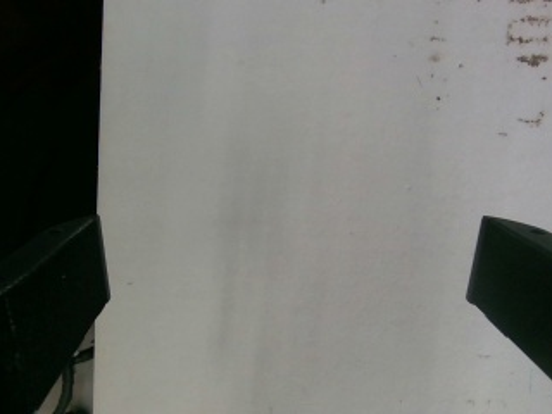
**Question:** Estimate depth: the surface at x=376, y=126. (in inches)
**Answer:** Approx. 8.3 inches

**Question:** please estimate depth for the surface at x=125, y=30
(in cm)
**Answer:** Approx. 19.8 centimetres

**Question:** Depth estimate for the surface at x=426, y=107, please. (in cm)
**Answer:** Approx. 21.2 centimetres

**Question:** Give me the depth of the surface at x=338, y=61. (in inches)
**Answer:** Approx. 8.2 inches

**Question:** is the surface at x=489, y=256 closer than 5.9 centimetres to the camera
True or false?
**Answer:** False

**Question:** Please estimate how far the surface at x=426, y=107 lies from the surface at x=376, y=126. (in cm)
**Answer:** Approx. 3.0 centimetres

